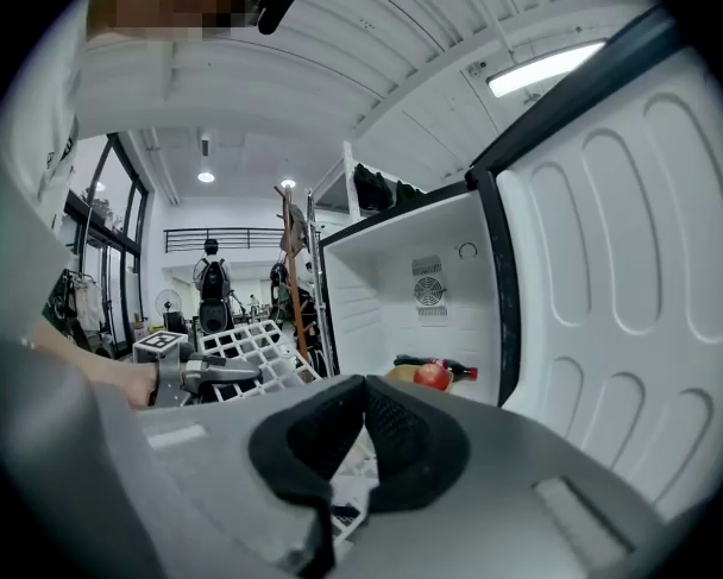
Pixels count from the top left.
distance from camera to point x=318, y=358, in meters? about 1.466 m
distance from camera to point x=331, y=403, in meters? about 0.077 m
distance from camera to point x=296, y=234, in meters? about 0.857 m
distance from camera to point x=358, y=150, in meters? about 1.821 m
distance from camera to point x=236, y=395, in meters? about 0.193 m
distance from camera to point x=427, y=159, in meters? about 2.282 m
